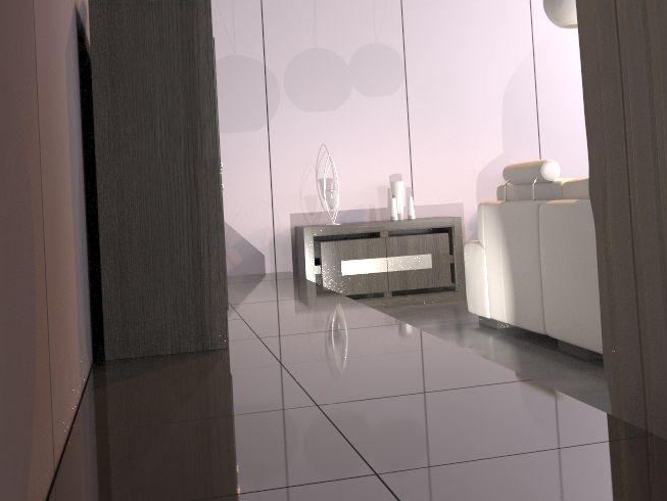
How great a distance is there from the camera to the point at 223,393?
7.14 ft

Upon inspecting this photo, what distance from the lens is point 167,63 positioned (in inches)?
108

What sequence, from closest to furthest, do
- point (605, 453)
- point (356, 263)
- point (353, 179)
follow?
point (605, 453) → point (356, 263) → point (353, 179)

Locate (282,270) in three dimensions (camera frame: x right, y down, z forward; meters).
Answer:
(-0.34, 0.13, 6.24)

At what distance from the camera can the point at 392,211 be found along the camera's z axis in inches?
240

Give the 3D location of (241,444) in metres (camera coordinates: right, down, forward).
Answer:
(-0.17, 0.35, 1.72)

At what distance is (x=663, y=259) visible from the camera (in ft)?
5.89

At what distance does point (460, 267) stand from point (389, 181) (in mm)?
808

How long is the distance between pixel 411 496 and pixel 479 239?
3525mm

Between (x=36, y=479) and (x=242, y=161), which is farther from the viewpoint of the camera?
(x=242, y=161)

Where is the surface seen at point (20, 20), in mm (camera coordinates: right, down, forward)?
(-487, -358, 1415)

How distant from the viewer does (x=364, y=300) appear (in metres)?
5.95

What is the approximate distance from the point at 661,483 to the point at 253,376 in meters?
1.22

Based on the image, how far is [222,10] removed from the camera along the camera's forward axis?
607 centimetres

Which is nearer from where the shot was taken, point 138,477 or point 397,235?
point 138,477

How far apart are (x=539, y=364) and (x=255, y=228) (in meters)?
2.86

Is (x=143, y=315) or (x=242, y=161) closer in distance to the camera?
(x=143, y=315)

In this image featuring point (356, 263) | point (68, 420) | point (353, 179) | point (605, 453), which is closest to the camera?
point (605, 453)

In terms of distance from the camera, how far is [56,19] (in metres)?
2.04

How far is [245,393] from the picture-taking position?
216cm

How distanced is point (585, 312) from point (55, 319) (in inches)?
95.1

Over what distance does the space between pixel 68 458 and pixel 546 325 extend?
2.70m

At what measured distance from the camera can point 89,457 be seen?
1705mm
